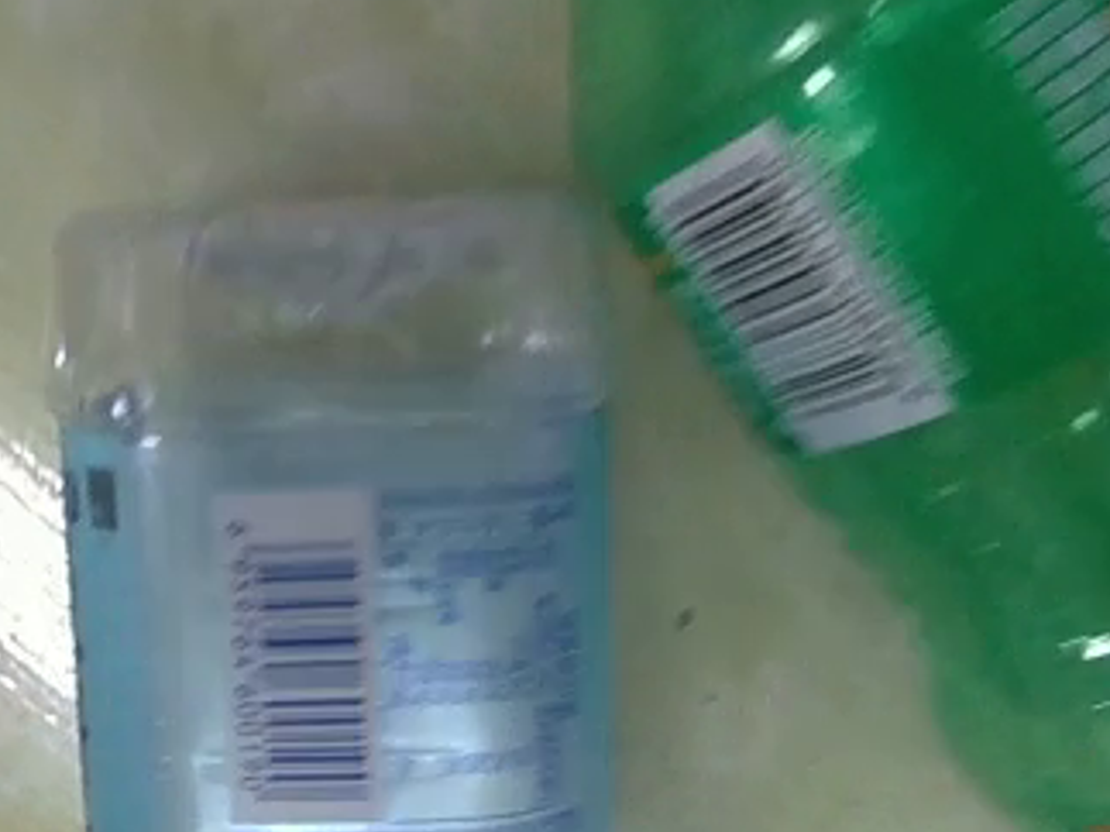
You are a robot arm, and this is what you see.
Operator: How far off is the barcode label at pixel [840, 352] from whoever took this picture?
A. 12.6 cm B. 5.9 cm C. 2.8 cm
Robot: A
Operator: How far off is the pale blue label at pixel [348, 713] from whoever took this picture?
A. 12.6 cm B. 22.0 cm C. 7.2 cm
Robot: A
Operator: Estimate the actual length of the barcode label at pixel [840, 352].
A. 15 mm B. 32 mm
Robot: B
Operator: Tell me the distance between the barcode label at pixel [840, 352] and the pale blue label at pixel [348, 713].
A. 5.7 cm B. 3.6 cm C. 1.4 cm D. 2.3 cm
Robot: A
